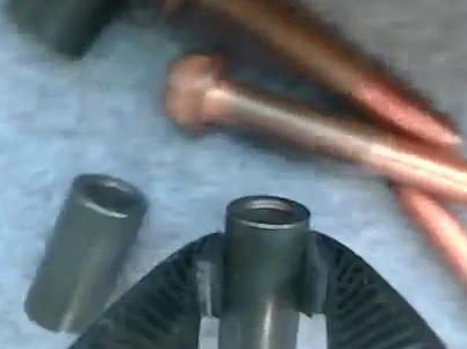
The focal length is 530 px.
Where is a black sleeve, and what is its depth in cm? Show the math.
Position in the image: (263, 308)
Edges: (198, 283), (324, 283)
Size in pixels = 324 - 198 = 126 px
True size ≈ 2.6 cm
Distance = focal length * true size / size in pixels = 530 * 2.6 / 126 = 10.9 cm
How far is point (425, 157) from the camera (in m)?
0.114
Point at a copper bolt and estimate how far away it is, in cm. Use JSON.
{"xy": [281, 8], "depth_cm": 10.9}
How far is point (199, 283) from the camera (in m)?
0.108
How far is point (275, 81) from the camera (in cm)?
12.2
